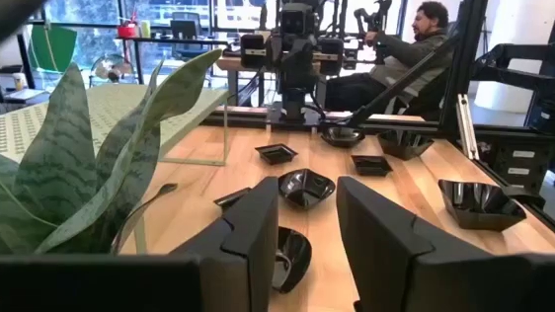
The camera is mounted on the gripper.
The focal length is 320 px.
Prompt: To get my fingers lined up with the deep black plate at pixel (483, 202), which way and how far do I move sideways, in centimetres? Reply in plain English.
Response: To line the gripper up with the deep black plate at pixel (483, 202), it needs to move 27.7 centimetres right.

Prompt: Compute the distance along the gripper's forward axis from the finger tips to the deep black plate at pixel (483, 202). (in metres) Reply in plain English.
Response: The along-axis distance from the fingertips to the deep black plate at pixel (483, 202) works out to 0.297 metres.

